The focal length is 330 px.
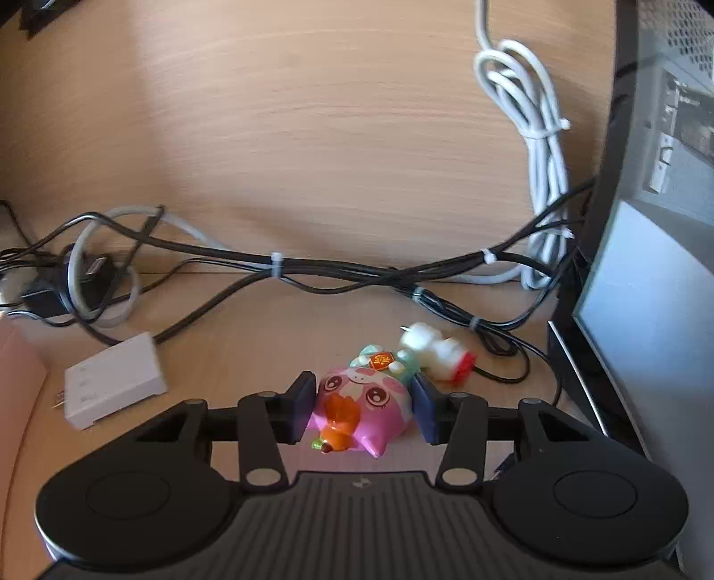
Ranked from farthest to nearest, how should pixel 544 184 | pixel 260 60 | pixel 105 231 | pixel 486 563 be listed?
pixel 105 231
pixel 544 184
pixel 260 60
pixel 486 563

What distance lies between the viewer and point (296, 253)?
10.50 inches

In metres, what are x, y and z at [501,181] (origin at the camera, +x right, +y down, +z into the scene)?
(0.105, -0.093, 0.224)

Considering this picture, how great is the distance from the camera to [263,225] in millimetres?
253

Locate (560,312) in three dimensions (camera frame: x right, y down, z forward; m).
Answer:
(0.137, 0.005, 0.201)

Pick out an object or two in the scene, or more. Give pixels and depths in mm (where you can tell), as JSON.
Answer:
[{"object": "white adapter box", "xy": [111, 379], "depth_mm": 164}, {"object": "white-and-red toy", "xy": [439, 353], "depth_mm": 187}, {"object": "computer case", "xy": [646, 222]}, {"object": "pink pig toy", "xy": [364, 403], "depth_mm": 117}]

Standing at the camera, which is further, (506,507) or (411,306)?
(411,306)

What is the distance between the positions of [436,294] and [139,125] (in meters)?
0.284

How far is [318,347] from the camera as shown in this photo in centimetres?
21.8

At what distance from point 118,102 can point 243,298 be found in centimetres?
20.8

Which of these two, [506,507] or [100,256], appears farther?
[100,256]

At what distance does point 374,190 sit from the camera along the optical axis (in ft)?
0.771

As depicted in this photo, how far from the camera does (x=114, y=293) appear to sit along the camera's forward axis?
248 millimetres

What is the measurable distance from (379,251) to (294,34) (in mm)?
181

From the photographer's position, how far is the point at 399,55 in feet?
0.576

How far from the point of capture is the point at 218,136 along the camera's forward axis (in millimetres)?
210

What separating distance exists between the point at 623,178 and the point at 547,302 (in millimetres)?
125

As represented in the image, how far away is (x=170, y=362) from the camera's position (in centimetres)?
20.0
